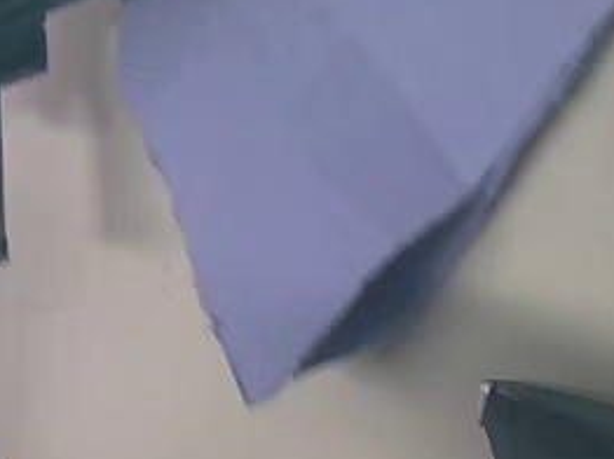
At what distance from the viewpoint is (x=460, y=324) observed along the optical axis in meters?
0.115

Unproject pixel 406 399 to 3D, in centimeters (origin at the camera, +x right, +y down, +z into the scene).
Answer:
(1.3, 2.2, 12.1)

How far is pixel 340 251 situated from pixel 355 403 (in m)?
0.023

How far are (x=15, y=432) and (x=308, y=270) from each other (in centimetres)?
14.4

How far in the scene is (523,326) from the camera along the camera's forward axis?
109mm

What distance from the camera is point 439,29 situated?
0.373 feet

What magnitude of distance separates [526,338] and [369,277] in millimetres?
21

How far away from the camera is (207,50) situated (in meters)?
0.149

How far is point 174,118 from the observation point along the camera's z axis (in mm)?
156

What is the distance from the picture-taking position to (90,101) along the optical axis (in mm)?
201

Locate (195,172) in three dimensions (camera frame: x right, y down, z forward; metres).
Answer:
(-0.018, -0.009, 0.150)

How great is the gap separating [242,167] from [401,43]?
0.108 ft

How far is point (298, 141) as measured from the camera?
0.427 feet

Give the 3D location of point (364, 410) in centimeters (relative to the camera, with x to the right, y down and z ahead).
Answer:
(0.8, 2.5, 12.8)

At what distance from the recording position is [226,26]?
0.146 m

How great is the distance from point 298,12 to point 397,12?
0.019 metres

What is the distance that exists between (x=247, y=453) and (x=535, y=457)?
0.075m

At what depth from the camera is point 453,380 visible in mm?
116
